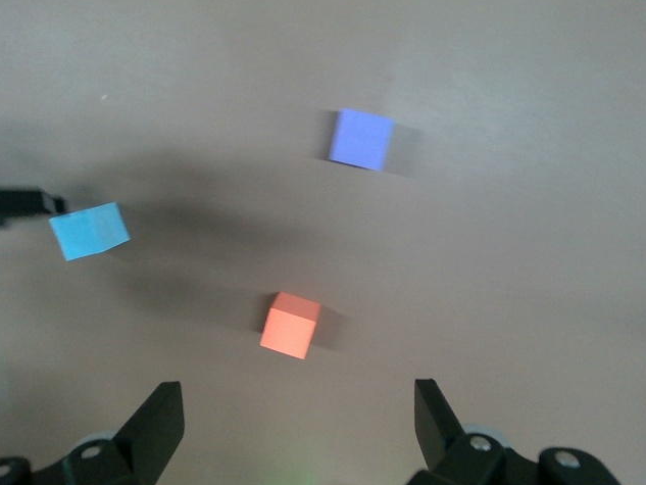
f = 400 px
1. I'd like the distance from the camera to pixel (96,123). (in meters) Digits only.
0.536
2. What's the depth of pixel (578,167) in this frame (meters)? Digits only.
0.489
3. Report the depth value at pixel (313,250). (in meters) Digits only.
0.555
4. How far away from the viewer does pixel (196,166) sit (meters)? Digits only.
0.539
